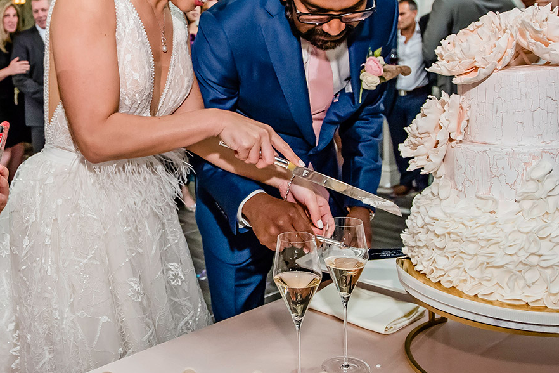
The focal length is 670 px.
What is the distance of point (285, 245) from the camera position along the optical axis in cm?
130

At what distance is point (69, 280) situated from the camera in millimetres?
1866

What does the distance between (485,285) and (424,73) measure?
5.25m

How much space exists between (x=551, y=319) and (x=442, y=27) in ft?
14.0

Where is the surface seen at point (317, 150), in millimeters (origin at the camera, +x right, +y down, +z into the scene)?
(117, -120, 2218)

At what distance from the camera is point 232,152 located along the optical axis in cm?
199

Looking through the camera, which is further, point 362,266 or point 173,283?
point 173,283

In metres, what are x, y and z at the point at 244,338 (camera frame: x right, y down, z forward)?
(-0.08, 0.34, 1.51)

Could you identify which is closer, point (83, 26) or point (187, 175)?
point (83, 26)

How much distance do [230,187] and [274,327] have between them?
57 cm

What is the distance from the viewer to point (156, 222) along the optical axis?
6.73 feet

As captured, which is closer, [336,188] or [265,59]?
[336,188]

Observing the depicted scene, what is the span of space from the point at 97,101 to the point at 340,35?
2.44 ft

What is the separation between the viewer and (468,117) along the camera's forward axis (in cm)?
150

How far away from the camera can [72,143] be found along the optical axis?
1918mm

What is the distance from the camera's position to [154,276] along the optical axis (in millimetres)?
2034

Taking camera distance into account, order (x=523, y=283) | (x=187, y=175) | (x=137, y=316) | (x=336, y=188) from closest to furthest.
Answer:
(x=523, y=283), (x=336, y=188), (x=137, y=316), (x=187, y=175)

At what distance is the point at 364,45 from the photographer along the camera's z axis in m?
2.22

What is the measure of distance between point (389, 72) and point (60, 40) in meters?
1.10

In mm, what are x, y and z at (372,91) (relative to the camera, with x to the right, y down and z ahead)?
(309, -327, 2326)

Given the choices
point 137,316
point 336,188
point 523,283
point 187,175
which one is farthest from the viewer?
point 187,175

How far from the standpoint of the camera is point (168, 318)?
6.72ft

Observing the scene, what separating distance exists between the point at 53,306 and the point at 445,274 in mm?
1095
